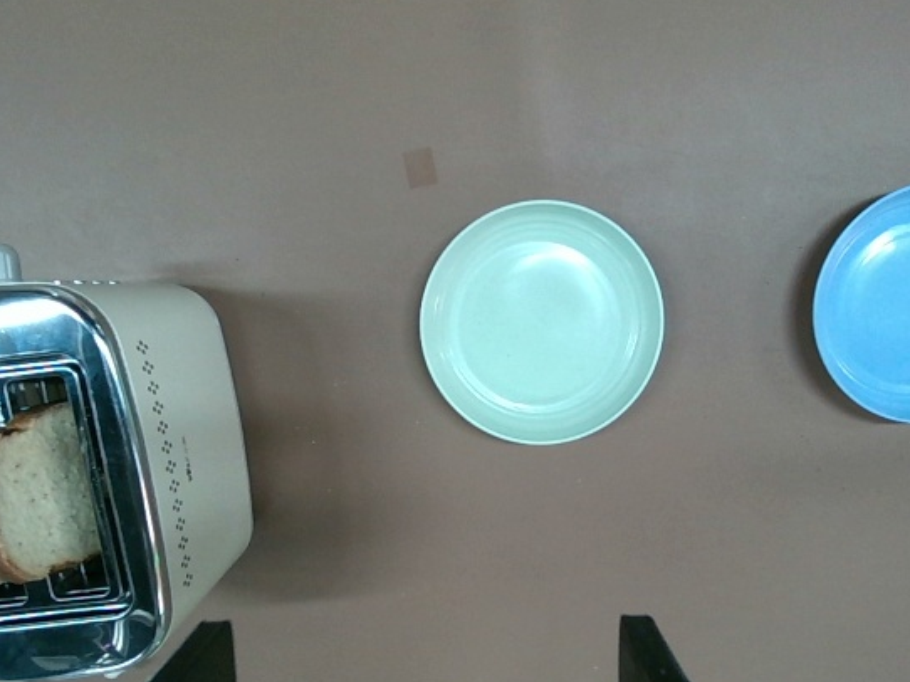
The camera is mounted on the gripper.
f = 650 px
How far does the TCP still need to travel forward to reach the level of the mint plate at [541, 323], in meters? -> 0.392 meters
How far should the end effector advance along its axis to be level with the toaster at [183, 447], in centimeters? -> 27.7 centimeters
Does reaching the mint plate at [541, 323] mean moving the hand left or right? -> Right
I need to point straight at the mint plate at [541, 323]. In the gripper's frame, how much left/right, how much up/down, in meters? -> 0.068 meters right, 0.082 meters up
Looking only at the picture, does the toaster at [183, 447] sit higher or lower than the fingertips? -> Higher
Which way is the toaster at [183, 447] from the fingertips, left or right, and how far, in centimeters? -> 18.6 centimeters left
